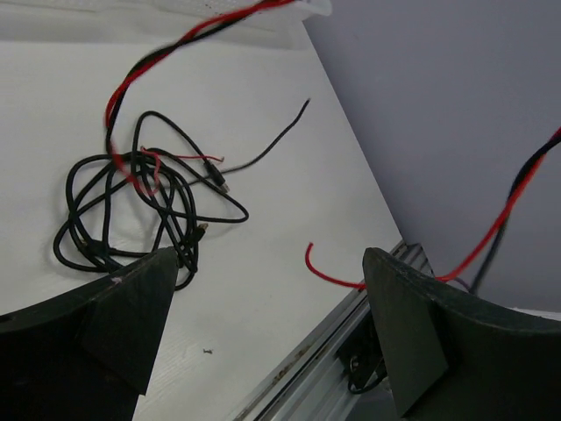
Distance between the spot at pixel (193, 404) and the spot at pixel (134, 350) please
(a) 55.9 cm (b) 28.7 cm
(b)

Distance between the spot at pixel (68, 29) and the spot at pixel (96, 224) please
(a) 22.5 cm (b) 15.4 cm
(a)

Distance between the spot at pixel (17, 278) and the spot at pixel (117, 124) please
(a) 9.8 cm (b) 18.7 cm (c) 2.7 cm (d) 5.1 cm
(b)

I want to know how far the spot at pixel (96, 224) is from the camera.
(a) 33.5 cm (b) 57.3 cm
(a)

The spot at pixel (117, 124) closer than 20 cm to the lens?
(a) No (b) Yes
(a)

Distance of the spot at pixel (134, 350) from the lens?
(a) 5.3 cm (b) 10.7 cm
(b)

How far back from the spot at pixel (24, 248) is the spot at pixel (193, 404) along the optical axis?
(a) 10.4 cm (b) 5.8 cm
(b)

